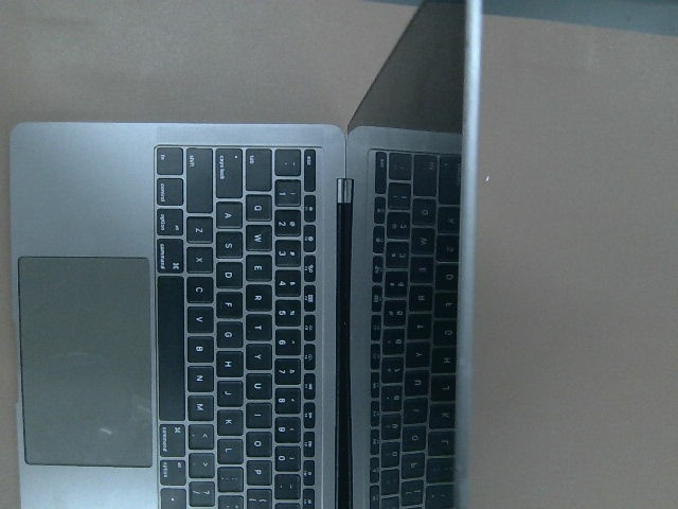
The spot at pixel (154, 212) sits 31.6 cm from the camera.
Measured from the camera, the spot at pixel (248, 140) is 31.7 cm away.
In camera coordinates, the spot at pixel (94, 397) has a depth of 32.8 cm.
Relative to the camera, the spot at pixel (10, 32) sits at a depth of 33.2 cm.
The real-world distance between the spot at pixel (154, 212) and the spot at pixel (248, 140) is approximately 7.6 cm.
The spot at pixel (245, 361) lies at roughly 32.4 cm from the camera.
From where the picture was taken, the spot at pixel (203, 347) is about 32.3 cm away.
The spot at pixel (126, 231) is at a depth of 31.8 cm.
